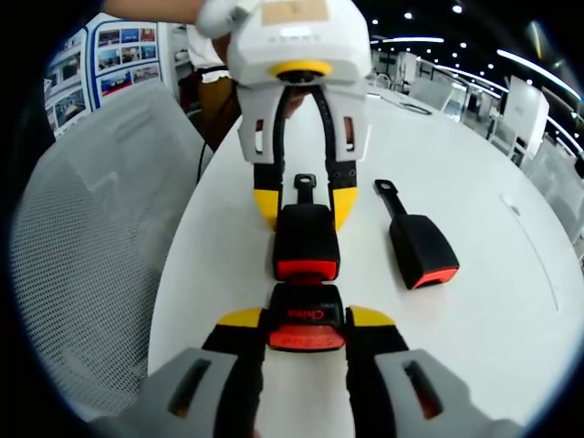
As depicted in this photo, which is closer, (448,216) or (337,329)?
(337,329)

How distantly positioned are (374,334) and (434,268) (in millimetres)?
88

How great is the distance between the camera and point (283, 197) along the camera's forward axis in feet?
0.740

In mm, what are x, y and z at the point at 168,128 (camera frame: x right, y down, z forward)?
(-206, -150, 226)

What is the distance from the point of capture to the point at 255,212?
0.210 meters

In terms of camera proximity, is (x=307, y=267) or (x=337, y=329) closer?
(x=337, y=329)

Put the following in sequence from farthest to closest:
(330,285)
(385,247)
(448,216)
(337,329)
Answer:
(448,216), (385,247), (330,285), (337,329)

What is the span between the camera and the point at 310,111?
50.6 cm

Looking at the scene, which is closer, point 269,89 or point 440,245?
point 269,89

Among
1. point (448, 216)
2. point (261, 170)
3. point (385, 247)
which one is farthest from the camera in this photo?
point (448, 216)

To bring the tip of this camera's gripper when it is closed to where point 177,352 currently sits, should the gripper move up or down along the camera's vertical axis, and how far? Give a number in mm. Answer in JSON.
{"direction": "down", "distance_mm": 41}

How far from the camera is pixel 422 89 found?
1048mm

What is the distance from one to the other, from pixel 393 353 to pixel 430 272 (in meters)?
0.092

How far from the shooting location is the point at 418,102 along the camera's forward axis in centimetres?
89.0

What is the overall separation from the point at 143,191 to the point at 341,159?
0.737 feet

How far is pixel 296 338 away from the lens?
10.0 centimetres

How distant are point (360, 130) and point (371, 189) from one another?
120 mm

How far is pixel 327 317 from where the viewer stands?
0.104 m

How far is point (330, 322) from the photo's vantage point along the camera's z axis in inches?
4.00

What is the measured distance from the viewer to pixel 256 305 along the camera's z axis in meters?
0.138

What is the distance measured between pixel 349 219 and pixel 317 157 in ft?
0.462

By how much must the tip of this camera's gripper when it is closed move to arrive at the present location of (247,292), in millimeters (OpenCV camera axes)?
(-45, -5, 20)

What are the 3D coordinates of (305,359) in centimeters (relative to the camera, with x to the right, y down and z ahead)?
(0.4, 9.4, 10.8)

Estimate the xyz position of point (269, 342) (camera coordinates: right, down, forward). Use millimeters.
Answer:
(-18, 74, 101)

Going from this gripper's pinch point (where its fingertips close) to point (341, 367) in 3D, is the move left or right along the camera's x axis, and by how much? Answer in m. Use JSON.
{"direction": "right", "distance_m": 0.026}

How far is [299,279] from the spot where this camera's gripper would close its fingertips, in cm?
2.4

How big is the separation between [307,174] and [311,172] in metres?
0.016
